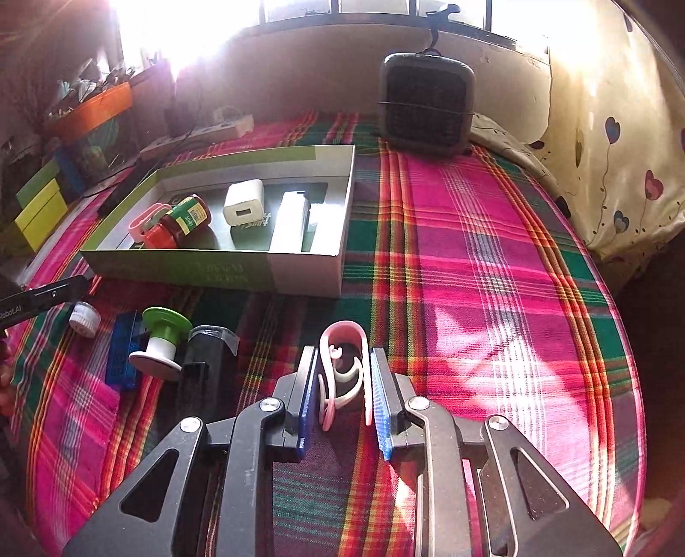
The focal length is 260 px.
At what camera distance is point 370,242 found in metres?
0.19

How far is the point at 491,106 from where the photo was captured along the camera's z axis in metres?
0.35

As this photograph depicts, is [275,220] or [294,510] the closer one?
[294,510]

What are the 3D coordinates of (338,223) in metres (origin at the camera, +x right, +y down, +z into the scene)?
(-0.002, -0.050, 0.200)

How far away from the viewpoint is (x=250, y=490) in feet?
0.15

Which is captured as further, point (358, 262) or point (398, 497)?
point (358, 262)

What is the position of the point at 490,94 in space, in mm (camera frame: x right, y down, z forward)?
(280, -362, 333)

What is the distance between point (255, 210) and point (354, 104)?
373mm

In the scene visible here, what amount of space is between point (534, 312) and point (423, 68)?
0.28 m

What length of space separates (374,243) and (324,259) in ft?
0.22

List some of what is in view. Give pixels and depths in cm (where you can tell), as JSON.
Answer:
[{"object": "white charger", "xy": [245, 202], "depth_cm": 19.1}, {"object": "pink clip", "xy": [342, 339], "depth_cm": 12.6}, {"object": "green-topped white spool", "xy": [161, 342], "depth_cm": 11.2}, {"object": "small white cap", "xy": [84, 319]}, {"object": "blue block", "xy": [121, 356], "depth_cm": 11.6}, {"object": "box", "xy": [213, 270], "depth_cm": 14.8}]

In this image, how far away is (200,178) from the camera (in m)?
0.25

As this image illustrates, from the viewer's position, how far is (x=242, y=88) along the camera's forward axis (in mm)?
398

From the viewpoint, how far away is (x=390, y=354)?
0.432 ft

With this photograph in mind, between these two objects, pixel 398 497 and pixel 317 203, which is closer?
pixel 398 497

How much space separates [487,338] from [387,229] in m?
0.11

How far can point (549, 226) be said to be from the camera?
20.2 centimetres

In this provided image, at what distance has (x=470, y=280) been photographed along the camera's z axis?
161 mm
